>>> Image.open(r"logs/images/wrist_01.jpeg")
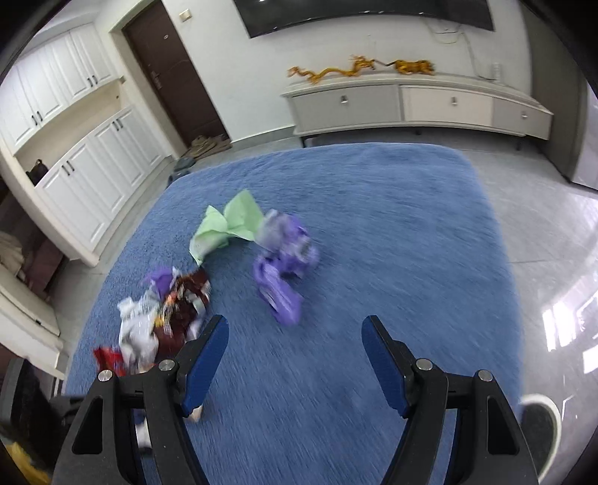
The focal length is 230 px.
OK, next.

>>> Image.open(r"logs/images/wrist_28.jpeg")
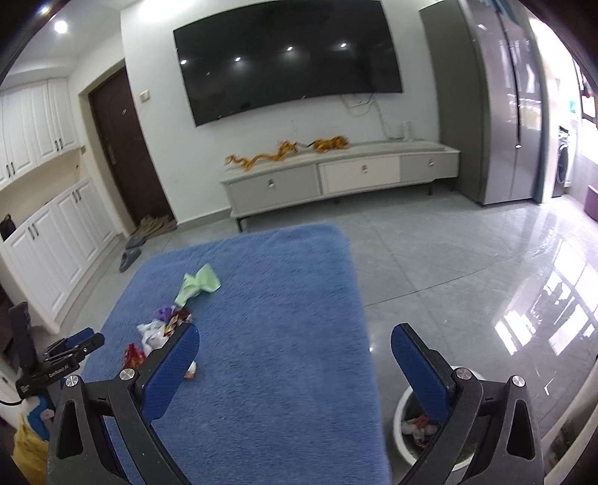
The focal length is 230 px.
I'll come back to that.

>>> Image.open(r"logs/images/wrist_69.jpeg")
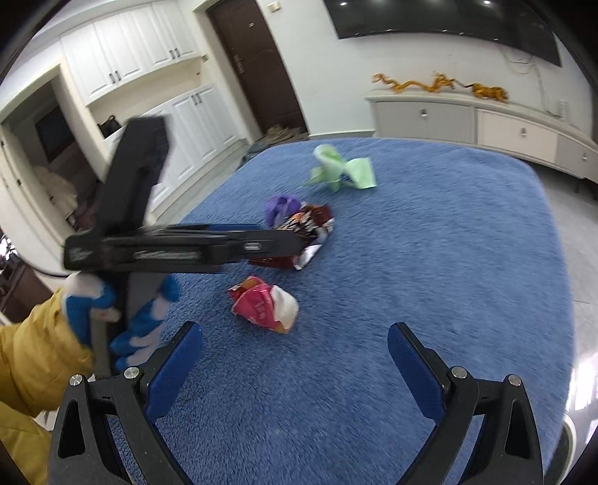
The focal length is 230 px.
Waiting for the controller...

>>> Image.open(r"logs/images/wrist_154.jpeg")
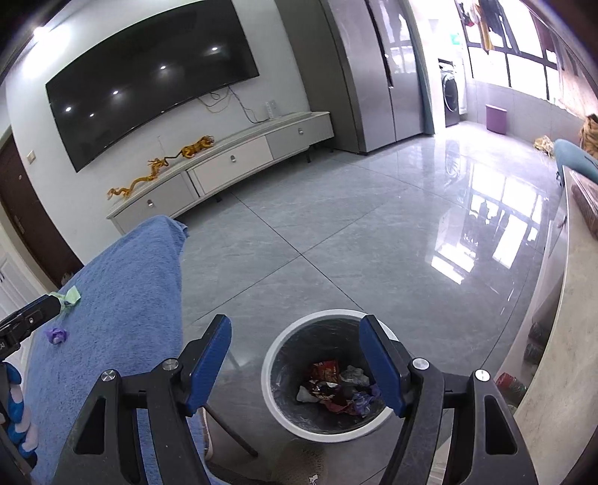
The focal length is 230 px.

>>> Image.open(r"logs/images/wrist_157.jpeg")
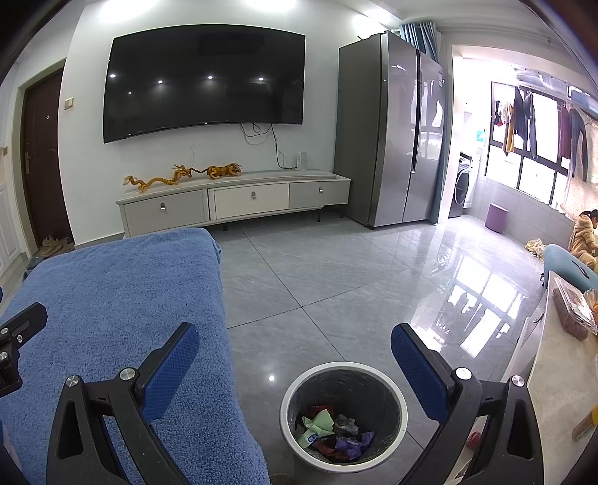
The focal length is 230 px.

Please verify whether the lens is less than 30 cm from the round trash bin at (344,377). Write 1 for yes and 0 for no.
0
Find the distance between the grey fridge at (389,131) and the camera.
Roughly 144.9 cm.
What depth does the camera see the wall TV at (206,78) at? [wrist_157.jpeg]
118.0 cm from the camera.
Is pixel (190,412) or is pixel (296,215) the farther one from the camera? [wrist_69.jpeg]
Pixel (296,215) lies farther out.
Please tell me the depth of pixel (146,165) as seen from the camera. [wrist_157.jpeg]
The camera is 133.2 cm from pixel (146,165).
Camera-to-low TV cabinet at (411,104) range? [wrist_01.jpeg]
It's about 92.5 cm away.
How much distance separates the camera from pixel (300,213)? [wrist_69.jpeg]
22.7 cm from the camera.
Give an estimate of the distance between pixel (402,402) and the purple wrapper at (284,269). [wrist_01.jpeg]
I get 14.1 cm.
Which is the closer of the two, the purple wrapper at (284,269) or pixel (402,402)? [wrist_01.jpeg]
Pixel (402,402).
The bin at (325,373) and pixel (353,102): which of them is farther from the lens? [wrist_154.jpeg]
I think pixel (353,102).
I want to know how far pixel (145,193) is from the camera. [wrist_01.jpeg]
Around 192.8 cm.
